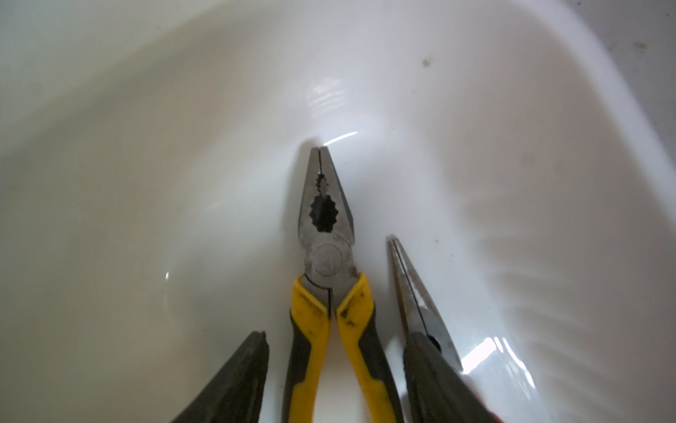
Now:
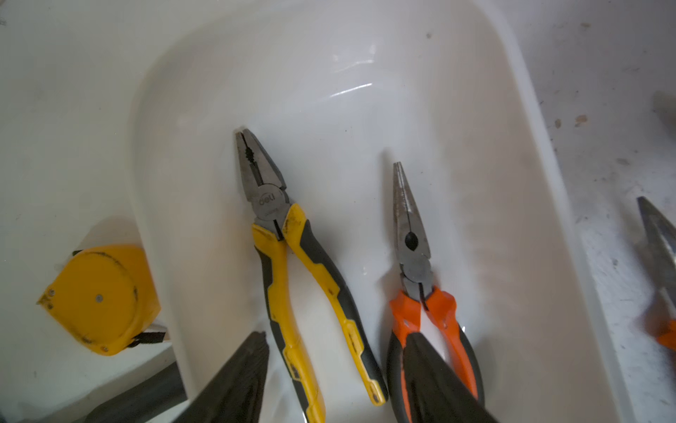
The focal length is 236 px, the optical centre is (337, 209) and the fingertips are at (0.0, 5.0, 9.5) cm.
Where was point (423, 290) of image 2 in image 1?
out of view
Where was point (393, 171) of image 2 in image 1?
[390, 252]
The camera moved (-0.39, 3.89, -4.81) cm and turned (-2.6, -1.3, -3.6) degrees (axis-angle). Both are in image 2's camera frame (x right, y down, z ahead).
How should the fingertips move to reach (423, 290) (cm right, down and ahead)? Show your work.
In image 1: out of view, so can't triangulate
Depth ≈ 13.9 cm
Right of the camera ≈ 5.1 cm
Down from the camera ≈ 4.5 cm
Offset = (right, down, depth) - fingertips = (5.1, 4.5, 13.9) - (0.0, 5.0, 9.5) = (5.1, -0.5, 4.4) cm
Between the fingers? no
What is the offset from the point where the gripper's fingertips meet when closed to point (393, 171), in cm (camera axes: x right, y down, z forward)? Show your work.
In image 1: (390, 252)
Lens distortion: small
Corrected for the turn = (390, 252) rotated by (2.6, 1.3, 3.6) degrees = (393, 245)
Parallax in y = 245 - 171 = 74 px
Pixels from centre = 245 - 209 = 36 px
Depth = (focal length × move down - pixels from centre × move ahead) / parallax = (236 × 3.89 - 36 × (-4.81)) / 74 = (918.04 - (-173.16)) / 74 = 1091.2 / 74 = 14.7 cm
Right of the camera ≈ 3.5 cm
Down from the camera ≈ -2.2 cm
Offset = (right, down, depth) - fingertips = (3.5, -2.2, 14.7) - (0.0, 5.0, 9.5) = (3.5, -7.2, 5.2) cm
Between the fingers? no
